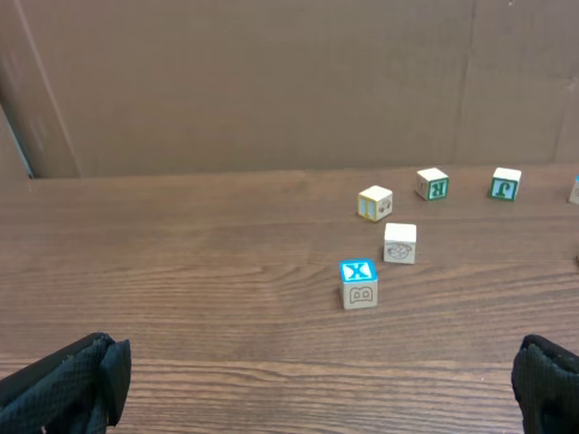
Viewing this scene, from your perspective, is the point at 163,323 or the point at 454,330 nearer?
the point at 454,330

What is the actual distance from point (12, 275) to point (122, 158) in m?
0.32

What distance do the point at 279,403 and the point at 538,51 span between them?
546 millimetres

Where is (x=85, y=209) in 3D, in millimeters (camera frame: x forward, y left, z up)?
(578, 295, 11)

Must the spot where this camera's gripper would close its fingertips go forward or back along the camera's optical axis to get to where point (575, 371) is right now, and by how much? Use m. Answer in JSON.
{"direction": "back", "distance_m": 0.026}

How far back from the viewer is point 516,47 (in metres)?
0.51

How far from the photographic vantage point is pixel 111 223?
0.53 m

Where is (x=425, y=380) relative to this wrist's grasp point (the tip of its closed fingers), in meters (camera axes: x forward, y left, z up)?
(0.181, -0.094, -0.083)

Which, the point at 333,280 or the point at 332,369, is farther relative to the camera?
the point at 333,280

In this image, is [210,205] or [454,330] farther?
[210,205]

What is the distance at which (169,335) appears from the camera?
0.34 m

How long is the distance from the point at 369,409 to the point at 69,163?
708 millimetres

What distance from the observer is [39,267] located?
1.489 ft

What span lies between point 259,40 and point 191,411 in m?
0.49

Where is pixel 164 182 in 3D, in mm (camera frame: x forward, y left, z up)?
(637, 199, 55)

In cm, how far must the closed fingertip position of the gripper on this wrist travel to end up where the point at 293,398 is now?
20.2

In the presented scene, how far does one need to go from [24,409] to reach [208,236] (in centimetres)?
40.8

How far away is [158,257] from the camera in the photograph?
1.468 ft

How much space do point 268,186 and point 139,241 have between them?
199 mm

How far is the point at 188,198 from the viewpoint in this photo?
579 mm

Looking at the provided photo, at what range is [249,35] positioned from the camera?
1.859ft

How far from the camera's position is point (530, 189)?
1.659 feet

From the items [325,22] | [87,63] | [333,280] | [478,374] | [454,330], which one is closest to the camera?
[478,374]

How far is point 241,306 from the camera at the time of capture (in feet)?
1.19

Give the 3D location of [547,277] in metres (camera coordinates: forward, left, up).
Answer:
(0.354, -0.241, -0.057)

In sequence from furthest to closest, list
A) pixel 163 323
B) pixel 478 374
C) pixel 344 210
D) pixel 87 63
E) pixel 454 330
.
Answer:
1. pixel 87 63
2. pixel 344 210
3. pixel 163 323
4. pixel 454 330
5. pixel 478 374

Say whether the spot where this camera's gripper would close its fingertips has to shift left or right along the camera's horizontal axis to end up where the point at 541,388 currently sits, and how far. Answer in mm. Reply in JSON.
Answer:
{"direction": "right", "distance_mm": 47}
